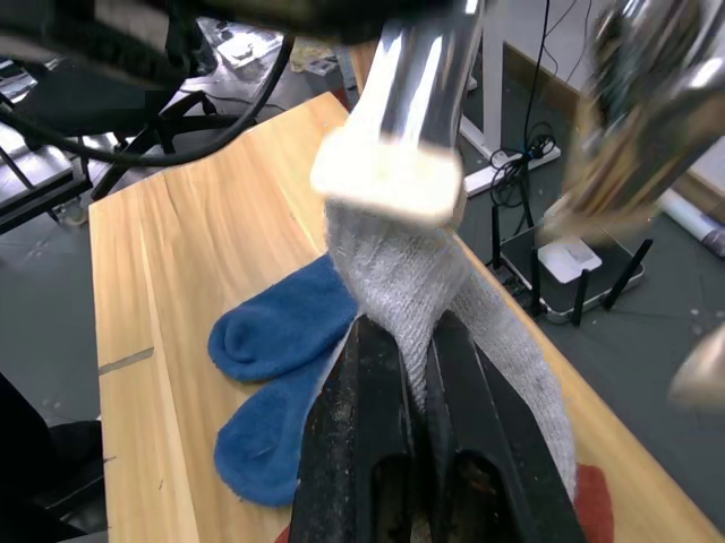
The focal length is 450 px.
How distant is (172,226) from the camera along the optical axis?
46.5 cm

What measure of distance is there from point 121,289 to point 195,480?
20.7 cm

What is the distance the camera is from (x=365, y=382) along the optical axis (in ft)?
0.212

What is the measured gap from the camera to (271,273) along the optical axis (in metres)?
0.400

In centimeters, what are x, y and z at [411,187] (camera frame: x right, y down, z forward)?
(0.8, -1.3, 6.9)

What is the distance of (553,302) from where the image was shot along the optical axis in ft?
3.424

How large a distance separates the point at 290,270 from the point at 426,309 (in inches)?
13.05

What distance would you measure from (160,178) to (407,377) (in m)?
0.534

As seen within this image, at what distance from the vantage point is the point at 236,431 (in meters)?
0.286

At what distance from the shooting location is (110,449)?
1.061 feet

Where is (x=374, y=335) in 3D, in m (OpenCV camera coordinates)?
(0.002, 0.011, 0.072)

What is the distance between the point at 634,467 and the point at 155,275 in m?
0.412

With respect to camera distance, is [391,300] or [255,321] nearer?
[391,300]

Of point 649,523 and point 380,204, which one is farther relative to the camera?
point 649,523

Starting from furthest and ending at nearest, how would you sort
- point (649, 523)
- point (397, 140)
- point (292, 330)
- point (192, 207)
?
point (192, 207) > point (292, 330) > point (649, 523) > point (397, 140)

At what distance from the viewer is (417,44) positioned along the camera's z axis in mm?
75

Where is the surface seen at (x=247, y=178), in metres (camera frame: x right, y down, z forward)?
(-0.128, -0.100, 0.490)

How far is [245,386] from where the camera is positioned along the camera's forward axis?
0.327 metres

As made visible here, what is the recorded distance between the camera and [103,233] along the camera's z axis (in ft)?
1.547

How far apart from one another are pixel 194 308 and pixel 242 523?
18.7cm

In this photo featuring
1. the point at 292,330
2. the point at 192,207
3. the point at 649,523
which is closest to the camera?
the point at 649,523

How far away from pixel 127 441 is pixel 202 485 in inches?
2.92

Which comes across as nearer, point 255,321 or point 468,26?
point 468,26
